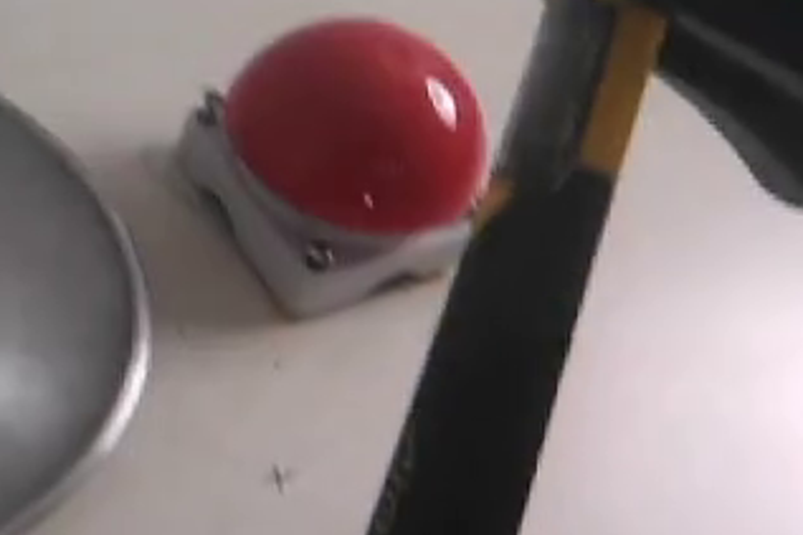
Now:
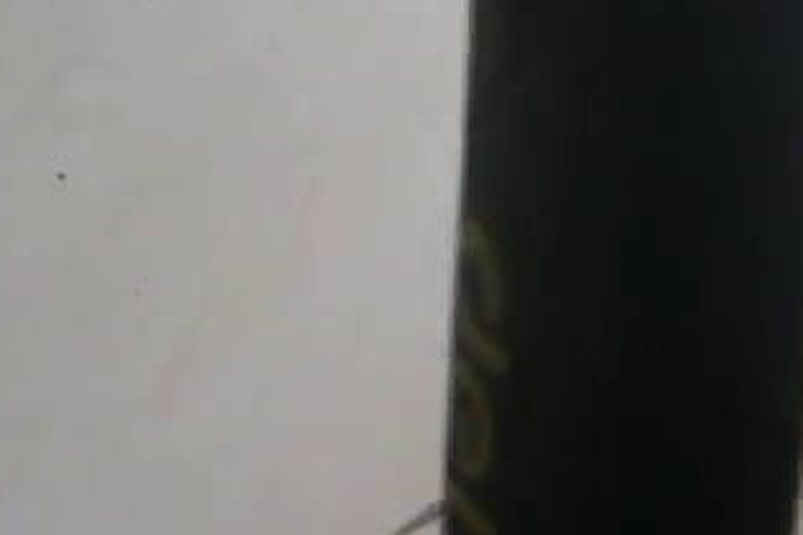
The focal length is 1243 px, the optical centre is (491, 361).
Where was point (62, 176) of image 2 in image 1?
out of view
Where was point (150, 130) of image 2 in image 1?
out of view
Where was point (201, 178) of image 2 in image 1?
out of view
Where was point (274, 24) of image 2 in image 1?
[348, 520]
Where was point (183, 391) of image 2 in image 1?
out of view
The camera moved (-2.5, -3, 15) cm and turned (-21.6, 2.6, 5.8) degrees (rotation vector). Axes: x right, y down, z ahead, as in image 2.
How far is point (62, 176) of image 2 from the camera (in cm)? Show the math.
In image 1: out of view, so can't triangulate
Estimated depth ≈ 19.7 cm
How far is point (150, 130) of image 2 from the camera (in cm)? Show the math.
In image 1: out of view, so can't triangulate
Estimated depth ≈ 20.6 cm
